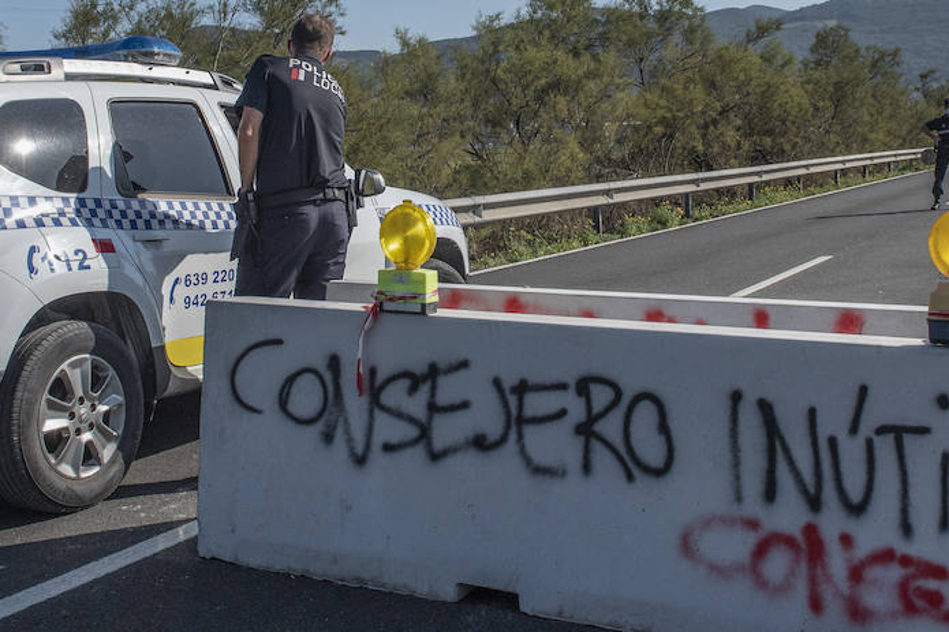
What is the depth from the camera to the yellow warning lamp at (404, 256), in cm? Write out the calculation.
Edges: (411, 202), (404, 312)
Physical span across the view ≈ 38.1 cm
Span in the image = √((411 − 404)² + (312 − 202)²) = 110 px
Focal length ≈ 1200 px
Depth = focal length × physical span / span in the image = 1200 × 38.1 / 110 = 415.6 cm
